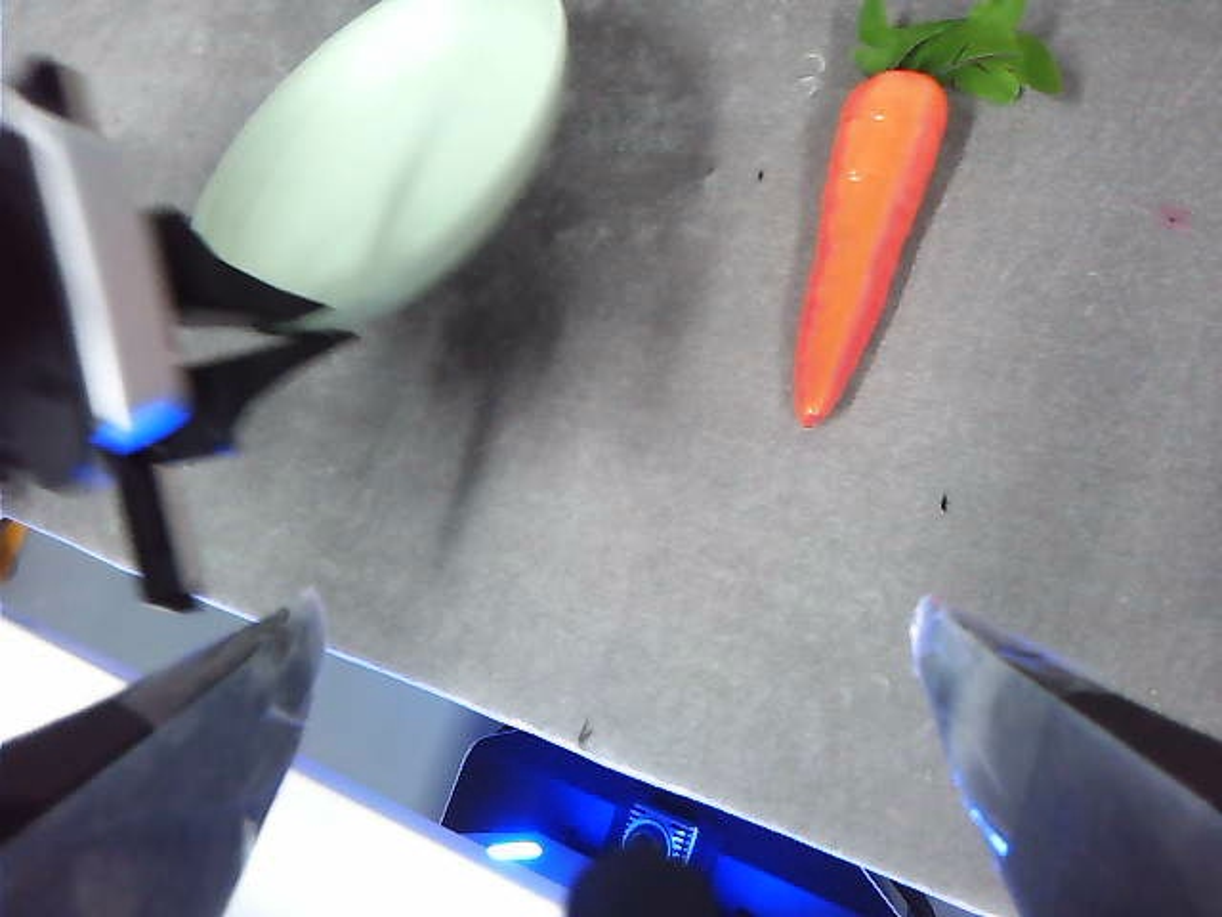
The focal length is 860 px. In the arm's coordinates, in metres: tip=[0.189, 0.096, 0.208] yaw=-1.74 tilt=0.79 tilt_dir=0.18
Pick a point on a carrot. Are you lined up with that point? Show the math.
Carrot: pixel (892, 119)
Where the gripper would land if lowered vertically: (798, 715)
Error right in the picture ≈ 0.054 m
Error up in the picture ≈ 0.211 m
Picture right, in the arm's axes = (cos(yaw), sin(yaw)) = (cos(-1.74), sin(-1.74)) = (-0.168, -0.986)
Picture up, in the arm's axes = (-sin(yaw), cos(yaw)) = (0.986, -0.168)
Move = error right * picture right + error up * picture up = 0.054 * (-0.168, -0.986) + 0.211 * (0.986, -0.168) = (0.199, -0.089) m
Target = tip + move = (0.189, 0.096) + (0.199, -0.089) = (0.388, 0.007) m
Distance to move = sqrt(0.199^2 + (-0.089)^2) = 0.218 m
Lined up (within 0.02 m)? 0.218 >= 0.02, so no
